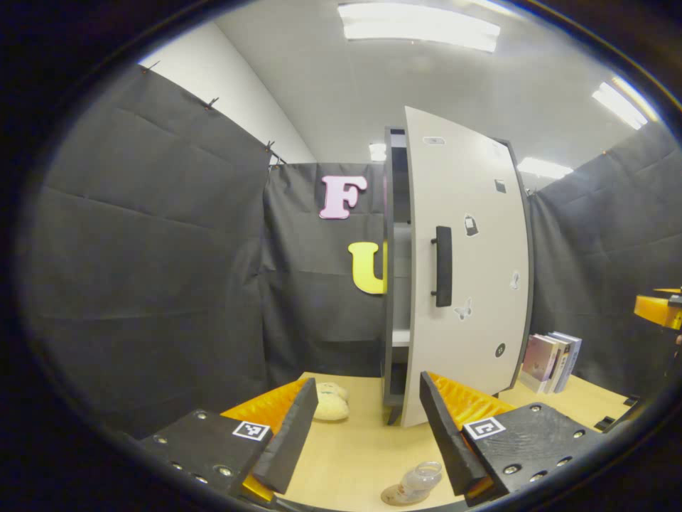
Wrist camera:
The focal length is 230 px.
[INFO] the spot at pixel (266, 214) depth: 77.7 centimetres
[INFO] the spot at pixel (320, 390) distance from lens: 37.1 centimetres
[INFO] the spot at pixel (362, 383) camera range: 48.9 centimetres
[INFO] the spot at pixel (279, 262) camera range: 72.7 centimetres
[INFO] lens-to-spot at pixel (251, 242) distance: 71.9 centimetres
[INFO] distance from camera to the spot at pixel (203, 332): 49.2 centimetres
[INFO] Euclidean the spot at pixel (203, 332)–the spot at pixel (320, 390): 35.3 centimetres
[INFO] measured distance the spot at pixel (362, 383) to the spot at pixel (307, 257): 46.4 centimetres
